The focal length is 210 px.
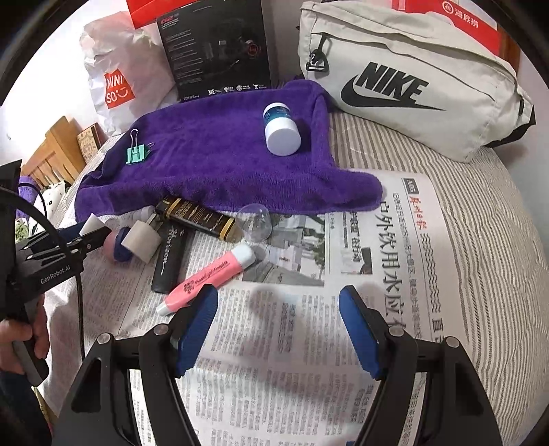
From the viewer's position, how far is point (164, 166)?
0.236 meters

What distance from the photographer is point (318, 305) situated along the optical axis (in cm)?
13.5

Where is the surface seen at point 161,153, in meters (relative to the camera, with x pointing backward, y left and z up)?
(-0.256, 0.170, 0.115)

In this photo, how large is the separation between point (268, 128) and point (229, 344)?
0.655 feet

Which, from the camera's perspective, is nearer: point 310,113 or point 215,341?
point 215,341

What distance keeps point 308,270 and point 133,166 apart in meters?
0.292

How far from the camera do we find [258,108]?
279 millimetres

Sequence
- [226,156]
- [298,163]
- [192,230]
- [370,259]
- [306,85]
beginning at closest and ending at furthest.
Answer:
[370,259] → [192,230] → [298,163] → [226,156] → [306,85]

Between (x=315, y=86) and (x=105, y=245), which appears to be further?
(x=315, y=86)

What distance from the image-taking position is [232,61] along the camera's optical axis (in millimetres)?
292

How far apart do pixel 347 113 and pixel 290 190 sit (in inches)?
8.71

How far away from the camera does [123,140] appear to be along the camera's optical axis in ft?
0.860

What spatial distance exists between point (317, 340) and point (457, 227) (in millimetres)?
172

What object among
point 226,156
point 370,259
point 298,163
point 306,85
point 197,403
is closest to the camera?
point 197,403

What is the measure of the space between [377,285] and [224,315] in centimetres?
11.0

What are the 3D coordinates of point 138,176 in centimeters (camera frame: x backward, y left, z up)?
(-23.5, 19.4, 7.8)

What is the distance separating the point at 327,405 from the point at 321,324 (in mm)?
56

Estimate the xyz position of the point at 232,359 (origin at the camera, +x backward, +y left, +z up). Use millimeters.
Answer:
(-116, 30, -81)

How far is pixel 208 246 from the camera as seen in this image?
170 millimetres

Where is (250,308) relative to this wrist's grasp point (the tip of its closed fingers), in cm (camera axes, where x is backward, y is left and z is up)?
(-0.9, 2.1, -1.5)

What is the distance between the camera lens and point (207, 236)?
17.6cm

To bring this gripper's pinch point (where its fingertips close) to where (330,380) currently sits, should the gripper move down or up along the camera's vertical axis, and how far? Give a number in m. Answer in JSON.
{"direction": "down", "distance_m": 0.053}

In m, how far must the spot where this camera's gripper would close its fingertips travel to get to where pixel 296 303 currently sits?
0.017

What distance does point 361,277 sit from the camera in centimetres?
14.1

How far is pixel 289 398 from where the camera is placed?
9.9cm

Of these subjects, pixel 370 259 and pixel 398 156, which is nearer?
pixel 370 259

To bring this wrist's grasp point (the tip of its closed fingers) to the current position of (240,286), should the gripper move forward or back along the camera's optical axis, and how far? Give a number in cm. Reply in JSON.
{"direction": "forward", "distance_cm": 1.9}
